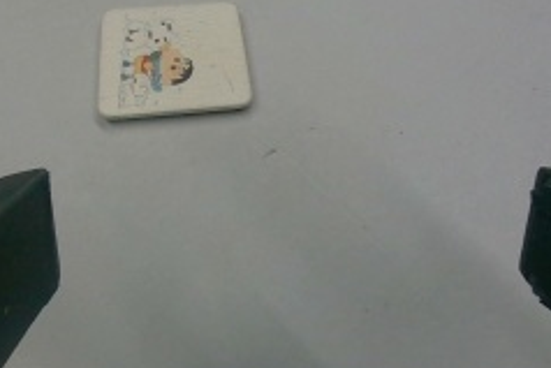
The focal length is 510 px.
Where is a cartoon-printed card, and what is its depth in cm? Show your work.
Pixel: (172, 59)
Edges: (100, 65), (243, 55)
Span in pixels = √((243 − 100)² + (65 − 55)²) = 143 px
True span ≈ 5.7 cm
Distance = focal length × true span / span in pixels = 510 × 5.7 / 143 = 20.3 cm
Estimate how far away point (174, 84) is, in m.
0.193
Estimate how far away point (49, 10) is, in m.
0.222
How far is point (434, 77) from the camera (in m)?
0.204
